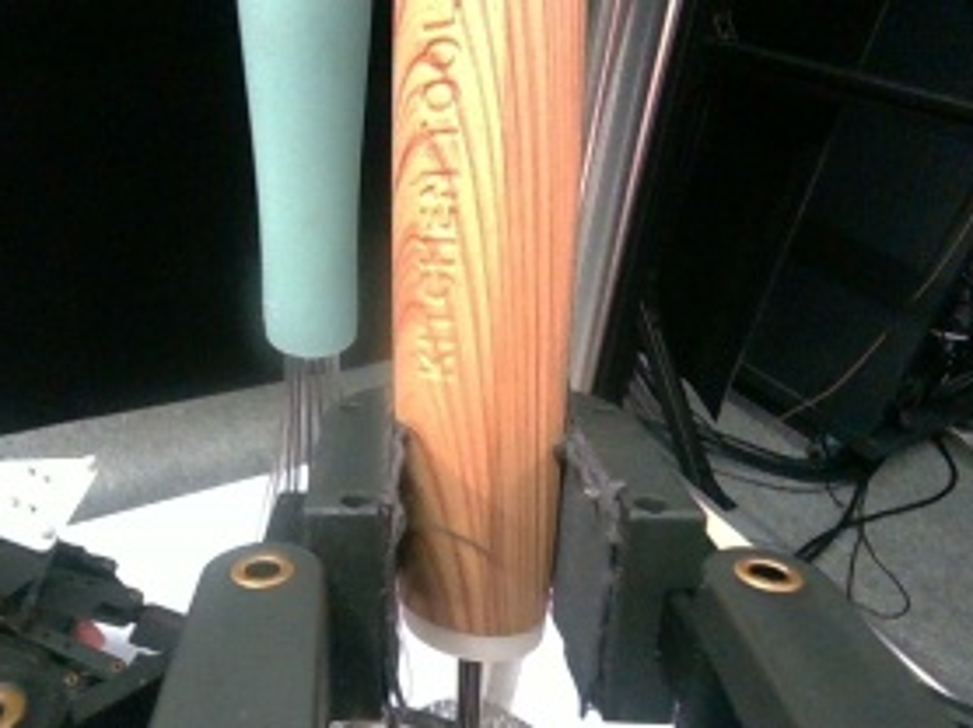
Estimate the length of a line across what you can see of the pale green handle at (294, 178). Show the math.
Actual size ≈ 1.9 cm
Edge pixels: (257, 178), (358, 178)
Size in the image = 358 − 257 = 101 px
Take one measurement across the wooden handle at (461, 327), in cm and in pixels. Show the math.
Actual size ≈ 2.1 cm
Edge pixels: (398, 326), (569, 331)
Size in the image = √((569 − 398)² + (331 − 326)²) = 171 px
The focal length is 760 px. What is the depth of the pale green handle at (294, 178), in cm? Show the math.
Distance from the camera = focal length × actual size ÷ size in the image = 760 × 1.9 ÷ 101 = 14.3 cm
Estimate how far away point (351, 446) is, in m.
0.091
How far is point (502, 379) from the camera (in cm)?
9.0
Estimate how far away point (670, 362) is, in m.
1.506
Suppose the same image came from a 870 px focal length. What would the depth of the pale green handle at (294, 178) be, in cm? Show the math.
Distance from the camera = focal length × actual size ÷ size in the image = 870 × 1.9 ÷ 101 = 16.4 cm
